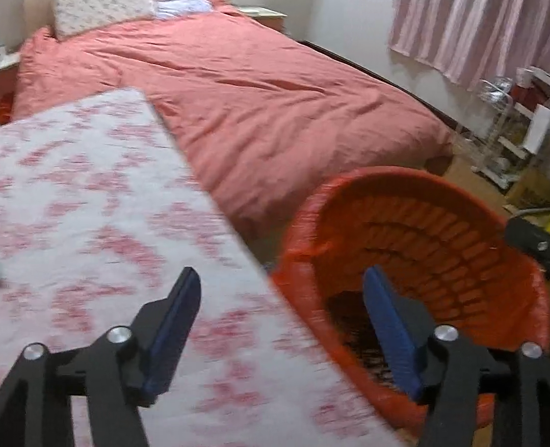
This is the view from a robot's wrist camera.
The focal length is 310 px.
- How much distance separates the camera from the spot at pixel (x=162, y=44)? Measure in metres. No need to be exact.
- I'd say 1.30 metres.
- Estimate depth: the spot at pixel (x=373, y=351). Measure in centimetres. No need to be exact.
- It's 40 centimetres away.
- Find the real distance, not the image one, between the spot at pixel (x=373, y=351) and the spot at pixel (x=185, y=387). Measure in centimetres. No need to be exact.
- They're about 32 centimetres apart.
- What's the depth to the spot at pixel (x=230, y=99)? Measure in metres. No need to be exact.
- It's 0.94 metres away.
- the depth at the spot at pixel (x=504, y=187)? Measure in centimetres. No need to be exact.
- Looks like 161 centimetres.
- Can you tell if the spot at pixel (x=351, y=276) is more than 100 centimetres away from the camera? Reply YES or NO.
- NO.
